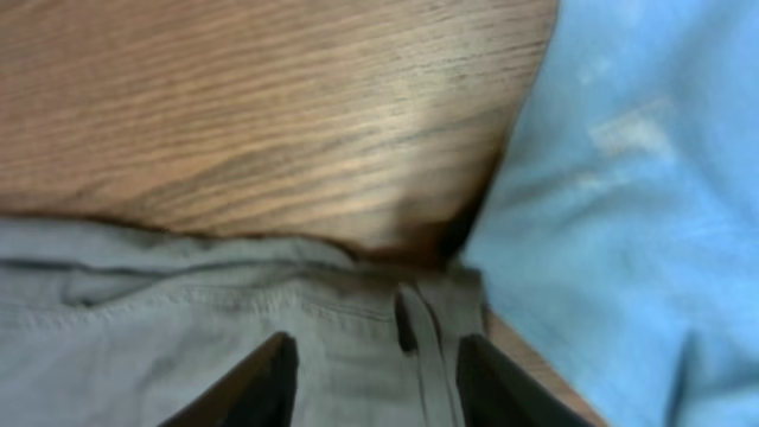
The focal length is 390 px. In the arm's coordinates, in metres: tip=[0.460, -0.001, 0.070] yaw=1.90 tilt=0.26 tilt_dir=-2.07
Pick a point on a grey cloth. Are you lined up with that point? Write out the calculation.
Grey cloth: at (138, 308)
Going straight down, the gripper lands at: (407, 252)
Error right in the image ≈ -0.135 m
Error up in the image ≈ -0.039 m
Image right, in the arm's axes = (cos(yaw), sin(yaw)) = (cos(1.90), sin(1.90)) = (-0.323, 0.946)
Image up, in the arm's axes = (-sin(yaw), cos(yaw)) = (-0.946, -0.323)
Move = error right × image right + error up × image up = -0.135 × (-0.323, 0.946) + (-0.039) × (-0.946, -0.323) = (0.080, -0.115) m
Target = tip + move = (0.460, -0.001) + (0.080, -0.115) = (0.540, -0.116) m
Distance to move = √(0.080² + (-0.115)²) = 0.140 m
Lined up (within 0.02 m)? 0.140 ≥ 0.02, so no
